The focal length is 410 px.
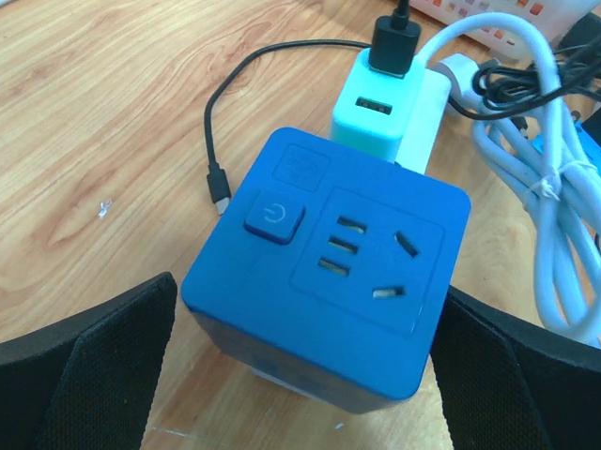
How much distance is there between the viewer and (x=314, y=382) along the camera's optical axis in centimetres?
10.6

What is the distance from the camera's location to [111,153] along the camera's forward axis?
207mm

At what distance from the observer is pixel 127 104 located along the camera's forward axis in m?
0.225

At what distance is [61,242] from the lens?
7.02 inches

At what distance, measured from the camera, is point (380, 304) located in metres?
0.096

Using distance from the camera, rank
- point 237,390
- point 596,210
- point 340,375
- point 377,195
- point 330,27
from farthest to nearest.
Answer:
1. point 330,27
2. point 237,390
3. point 596,210
4. point 377,195
5. point 340,375

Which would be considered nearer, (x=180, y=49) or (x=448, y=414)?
(x=448, y=414)

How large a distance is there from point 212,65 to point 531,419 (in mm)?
246

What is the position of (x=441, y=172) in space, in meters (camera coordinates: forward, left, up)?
(0.246, -0.086, 0.032)

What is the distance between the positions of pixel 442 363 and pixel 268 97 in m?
0.186

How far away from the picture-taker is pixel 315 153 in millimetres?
115

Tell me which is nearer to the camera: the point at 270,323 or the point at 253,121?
the point at 270,323

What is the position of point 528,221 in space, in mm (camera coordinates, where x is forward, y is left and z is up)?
(240, -135, 2)

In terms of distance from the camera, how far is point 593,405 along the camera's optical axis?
0.197 feet

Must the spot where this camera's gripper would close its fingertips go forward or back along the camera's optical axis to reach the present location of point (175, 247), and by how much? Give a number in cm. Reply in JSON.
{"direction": "forward", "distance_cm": 3.9}

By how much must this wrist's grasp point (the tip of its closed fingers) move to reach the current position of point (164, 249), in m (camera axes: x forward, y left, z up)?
(0.037, 0.060, 0.008)

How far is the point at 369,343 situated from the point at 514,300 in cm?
15.2

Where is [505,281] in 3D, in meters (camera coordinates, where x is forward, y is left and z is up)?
(0.215, -0.109, -0.030)

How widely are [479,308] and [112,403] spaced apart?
0.317ft

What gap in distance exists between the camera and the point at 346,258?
0.333ft

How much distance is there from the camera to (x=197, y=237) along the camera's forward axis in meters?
0.193

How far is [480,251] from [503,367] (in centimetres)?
14.7

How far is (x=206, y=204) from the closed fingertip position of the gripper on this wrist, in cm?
7.6

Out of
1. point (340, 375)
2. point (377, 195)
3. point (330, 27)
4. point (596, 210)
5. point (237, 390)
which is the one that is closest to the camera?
point (340, 375)

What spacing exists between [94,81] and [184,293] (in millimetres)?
188

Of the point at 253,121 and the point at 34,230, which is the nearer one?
the point at 34,230

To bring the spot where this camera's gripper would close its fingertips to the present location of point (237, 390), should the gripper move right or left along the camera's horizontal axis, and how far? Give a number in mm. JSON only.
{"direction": "left", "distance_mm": 23}
